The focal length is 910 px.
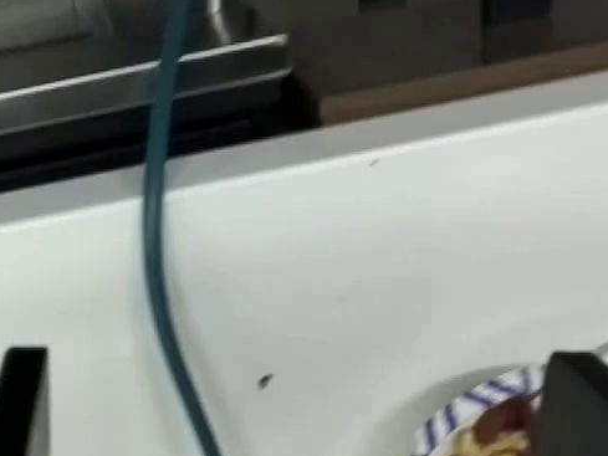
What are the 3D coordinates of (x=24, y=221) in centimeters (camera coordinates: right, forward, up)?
(-11.9, 37.7, 0.3)

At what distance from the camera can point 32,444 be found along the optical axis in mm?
125

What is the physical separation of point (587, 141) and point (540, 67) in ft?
0.149

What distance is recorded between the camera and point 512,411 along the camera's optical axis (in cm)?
45.9

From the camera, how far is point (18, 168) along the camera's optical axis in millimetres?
418

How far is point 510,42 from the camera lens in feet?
1.581

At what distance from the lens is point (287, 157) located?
407mm

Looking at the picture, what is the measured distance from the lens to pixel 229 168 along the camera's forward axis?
40.2cm

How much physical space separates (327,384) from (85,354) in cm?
11.8

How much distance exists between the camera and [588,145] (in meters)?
0.428

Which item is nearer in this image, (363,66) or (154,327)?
(154,327)

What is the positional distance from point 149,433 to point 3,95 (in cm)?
17.5

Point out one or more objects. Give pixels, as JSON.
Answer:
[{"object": "teal cord", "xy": [154, 236]}]

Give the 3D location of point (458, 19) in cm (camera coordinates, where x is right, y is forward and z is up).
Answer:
(8.1, 53.6, 11.4)

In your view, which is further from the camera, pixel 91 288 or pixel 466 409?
pixel 466 409

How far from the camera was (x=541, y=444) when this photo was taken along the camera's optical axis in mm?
169

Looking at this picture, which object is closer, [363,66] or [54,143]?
[54,143]

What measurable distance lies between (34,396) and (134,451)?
0.319m
